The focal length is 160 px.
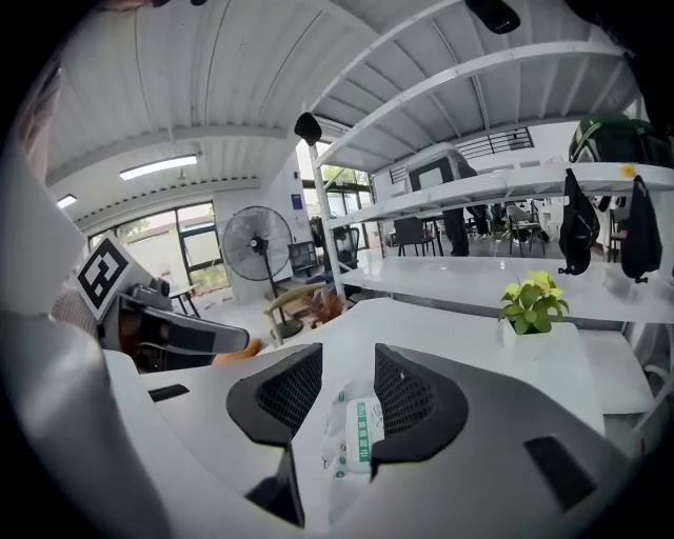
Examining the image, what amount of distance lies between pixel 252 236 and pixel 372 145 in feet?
4.636

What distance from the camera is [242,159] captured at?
97.05 inches

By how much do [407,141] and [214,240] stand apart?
4.171m

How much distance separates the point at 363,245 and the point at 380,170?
4.265 m

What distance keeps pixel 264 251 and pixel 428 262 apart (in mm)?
1541

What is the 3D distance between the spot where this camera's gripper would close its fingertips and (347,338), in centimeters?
31.7

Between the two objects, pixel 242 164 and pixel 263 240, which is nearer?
pixel 263 240

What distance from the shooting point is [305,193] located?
4.366 metres

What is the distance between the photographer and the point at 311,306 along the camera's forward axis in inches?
31.08

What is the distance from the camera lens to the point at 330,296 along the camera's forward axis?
0.819 m

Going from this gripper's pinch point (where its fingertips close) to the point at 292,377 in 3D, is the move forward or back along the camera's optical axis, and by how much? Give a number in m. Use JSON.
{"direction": "back", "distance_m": 0.035}

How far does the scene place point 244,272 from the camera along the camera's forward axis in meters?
1.523

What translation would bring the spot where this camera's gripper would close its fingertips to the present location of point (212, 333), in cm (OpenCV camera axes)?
(-11.1, 0.5, 0.6)

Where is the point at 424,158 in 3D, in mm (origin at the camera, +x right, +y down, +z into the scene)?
(385, -520, 616)

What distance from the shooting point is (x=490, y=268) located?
0.627 meters

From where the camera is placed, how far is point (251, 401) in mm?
45

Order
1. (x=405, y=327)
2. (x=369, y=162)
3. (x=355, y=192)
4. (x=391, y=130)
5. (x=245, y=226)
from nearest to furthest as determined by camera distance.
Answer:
1. (x=405, y=327)
2. (x=391, y=130)
3. (x=369, y=162)
4. (x=245, y=226)
5. (x=355, y=192)

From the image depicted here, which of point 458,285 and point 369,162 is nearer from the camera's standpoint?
point 458,285

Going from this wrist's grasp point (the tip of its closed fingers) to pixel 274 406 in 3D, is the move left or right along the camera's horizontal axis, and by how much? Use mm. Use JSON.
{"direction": "left", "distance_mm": 26}

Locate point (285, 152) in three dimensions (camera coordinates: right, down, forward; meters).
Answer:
(-1.027, -2.074, 2.378)

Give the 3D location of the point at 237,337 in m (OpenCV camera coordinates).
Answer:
(-0.105, 0.069, 0.133)

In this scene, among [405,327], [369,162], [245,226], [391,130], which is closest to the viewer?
[405,327]

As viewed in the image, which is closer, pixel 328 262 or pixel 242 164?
pixel 328 262

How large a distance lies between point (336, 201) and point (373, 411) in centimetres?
547.0

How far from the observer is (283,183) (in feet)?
12.757

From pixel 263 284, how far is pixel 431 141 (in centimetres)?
374.1

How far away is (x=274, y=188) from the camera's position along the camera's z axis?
375.1 centimetres
